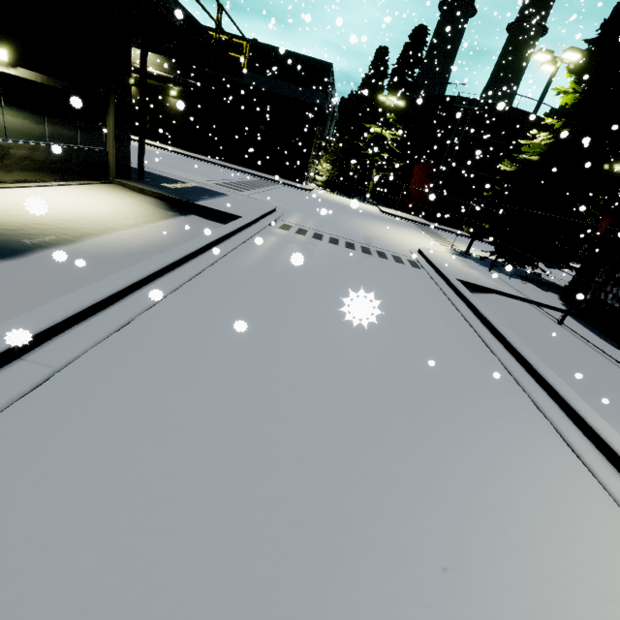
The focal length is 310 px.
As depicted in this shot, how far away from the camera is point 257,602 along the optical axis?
2039mm

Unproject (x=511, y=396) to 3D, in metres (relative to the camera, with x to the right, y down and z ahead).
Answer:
(3.43, 1.48, 5.30)

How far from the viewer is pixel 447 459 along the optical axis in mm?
3615

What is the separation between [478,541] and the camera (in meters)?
2.82

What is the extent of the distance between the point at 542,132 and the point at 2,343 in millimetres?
22486

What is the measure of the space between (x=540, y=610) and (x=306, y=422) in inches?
95.0

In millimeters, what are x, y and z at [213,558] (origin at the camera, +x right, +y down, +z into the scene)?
(-681, 1757, 2191)

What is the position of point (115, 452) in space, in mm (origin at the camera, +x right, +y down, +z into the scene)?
(-1677, 1233, 2676)

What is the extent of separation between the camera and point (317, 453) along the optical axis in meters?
3.22

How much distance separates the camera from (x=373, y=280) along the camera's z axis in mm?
9359

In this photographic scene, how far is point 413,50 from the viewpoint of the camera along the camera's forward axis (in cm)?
3091

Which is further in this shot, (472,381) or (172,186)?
(172,186)

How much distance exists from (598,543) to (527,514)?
0.69 metres

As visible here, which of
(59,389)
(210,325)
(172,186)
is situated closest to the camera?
(59,389)

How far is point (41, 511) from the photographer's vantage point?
2.18 meters

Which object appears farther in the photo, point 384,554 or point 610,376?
point 610,376

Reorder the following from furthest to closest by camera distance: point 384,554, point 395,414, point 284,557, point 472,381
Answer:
1. point 472,381
2. point 395,414
3. point 384,554
4. point 284,557

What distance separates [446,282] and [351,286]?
4.73 meters

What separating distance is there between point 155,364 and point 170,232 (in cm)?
642

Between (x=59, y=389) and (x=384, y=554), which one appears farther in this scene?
(x=59, y=389)

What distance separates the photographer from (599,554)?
3.04 metres

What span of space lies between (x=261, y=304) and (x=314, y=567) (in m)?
4.29

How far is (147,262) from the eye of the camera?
18.4ft
